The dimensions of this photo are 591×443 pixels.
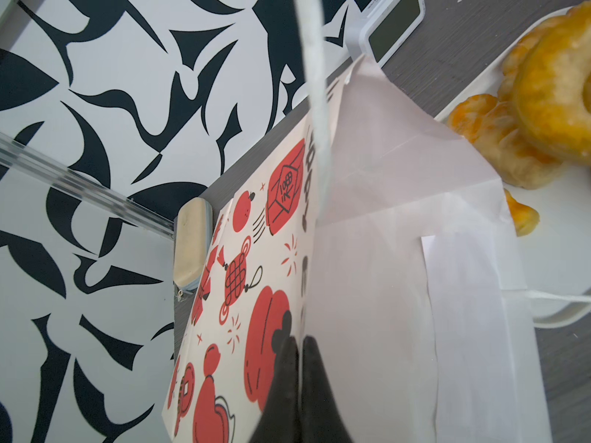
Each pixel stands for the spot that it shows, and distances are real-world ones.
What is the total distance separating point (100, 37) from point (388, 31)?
0.479 metres

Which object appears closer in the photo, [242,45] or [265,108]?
[242,45]

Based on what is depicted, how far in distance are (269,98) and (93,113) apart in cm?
34.1

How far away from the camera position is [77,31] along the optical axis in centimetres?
38.5

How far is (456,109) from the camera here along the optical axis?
26.9 cm

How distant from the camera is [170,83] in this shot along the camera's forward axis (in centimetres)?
47.3

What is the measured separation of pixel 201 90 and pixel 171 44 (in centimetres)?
8.4

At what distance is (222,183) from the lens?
582 mm

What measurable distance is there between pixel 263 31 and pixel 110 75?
0.947ft

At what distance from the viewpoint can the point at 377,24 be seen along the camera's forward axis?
38.5 centimetres

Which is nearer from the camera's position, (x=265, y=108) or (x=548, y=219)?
(x=548, y=219)

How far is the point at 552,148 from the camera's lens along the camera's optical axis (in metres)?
0.186

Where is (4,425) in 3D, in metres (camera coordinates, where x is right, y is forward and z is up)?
(-0.336, 0.299, -0.220)

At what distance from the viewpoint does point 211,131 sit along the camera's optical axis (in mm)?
557

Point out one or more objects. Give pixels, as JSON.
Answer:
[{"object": "large ring", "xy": [567, 96]}]

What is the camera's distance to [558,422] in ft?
0.591

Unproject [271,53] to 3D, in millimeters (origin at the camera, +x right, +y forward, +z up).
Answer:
(-49, 493, 321)

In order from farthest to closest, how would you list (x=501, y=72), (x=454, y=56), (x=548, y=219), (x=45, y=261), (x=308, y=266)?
(x=45, y=261) > (x=454, y=56) > (x=501, y=72) > (x=548, y=219) > (x=308, y=266)
